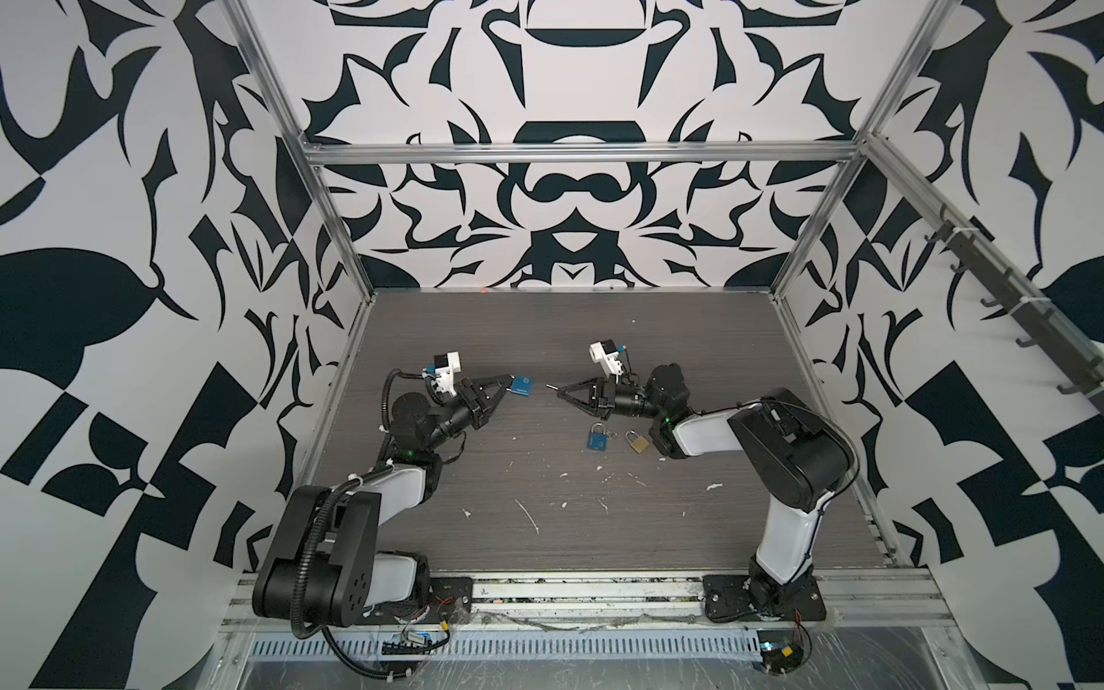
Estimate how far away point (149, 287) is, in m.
0.601
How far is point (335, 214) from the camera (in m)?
1.067
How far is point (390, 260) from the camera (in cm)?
121.5
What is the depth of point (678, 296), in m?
1.260
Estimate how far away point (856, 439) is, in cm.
97.6
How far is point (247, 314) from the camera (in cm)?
80.6
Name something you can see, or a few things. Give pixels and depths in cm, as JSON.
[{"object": "brass padlock", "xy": [639, 444], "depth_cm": 94.7}, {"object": "white slotted cable duct", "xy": [585, 645], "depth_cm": 71.9}]
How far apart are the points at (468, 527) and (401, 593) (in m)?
0.233
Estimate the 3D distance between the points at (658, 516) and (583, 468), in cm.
17.1
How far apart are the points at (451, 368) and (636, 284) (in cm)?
68.9
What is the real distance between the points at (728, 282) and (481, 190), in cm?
74.7
